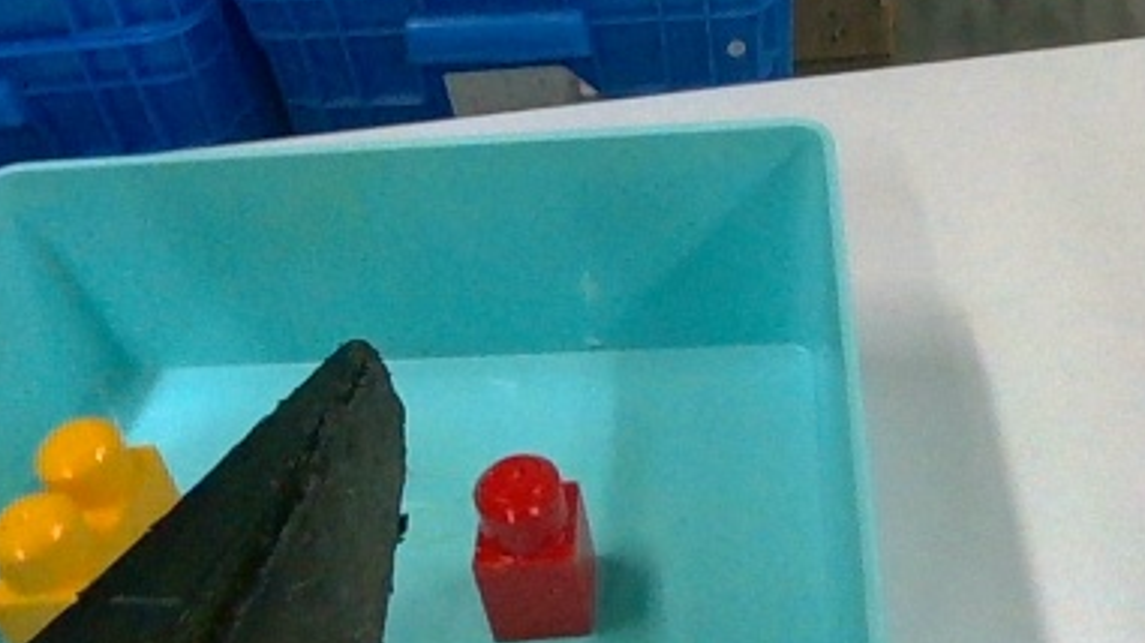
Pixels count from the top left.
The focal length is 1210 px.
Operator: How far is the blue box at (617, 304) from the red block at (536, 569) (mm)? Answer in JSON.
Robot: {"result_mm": 133}
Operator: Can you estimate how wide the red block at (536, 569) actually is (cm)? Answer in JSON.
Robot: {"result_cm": 3.6}
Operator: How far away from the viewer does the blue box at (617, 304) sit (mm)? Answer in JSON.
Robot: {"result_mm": 472}
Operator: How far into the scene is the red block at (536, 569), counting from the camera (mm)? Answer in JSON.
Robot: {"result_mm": 358}
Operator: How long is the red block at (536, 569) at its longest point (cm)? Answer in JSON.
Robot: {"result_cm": 5.5}
